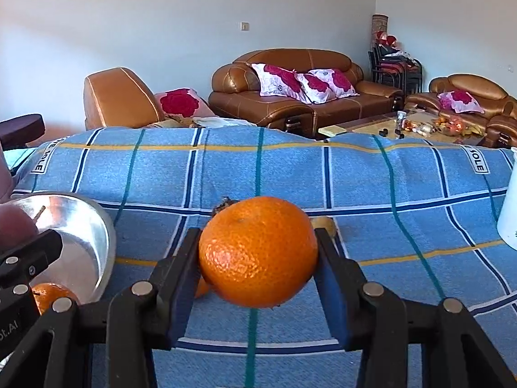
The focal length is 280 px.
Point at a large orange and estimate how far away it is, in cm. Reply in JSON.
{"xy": [258, 251], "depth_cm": 8.9}
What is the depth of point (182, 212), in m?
0.295
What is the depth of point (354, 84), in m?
3.265
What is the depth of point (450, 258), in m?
0.214
